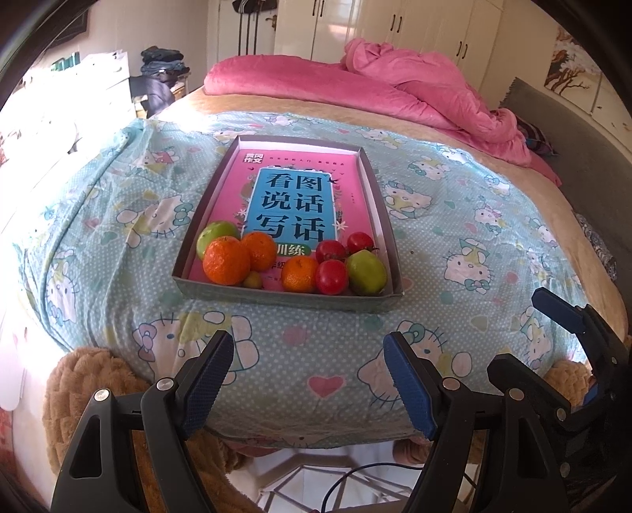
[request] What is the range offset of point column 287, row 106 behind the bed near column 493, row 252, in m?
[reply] 0.241
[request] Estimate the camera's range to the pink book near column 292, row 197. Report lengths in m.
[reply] 0.324
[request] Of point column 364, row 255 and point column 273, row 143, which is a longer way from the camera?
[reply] point column 273, row 143
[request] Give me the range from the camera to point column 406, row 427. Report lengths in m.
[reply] 0.223
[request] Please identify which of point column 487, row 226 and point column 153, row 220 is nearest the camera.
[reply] point column 153, row 220
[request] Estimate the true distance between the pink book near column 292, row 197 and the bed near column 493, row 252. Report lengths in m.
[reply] 0.349
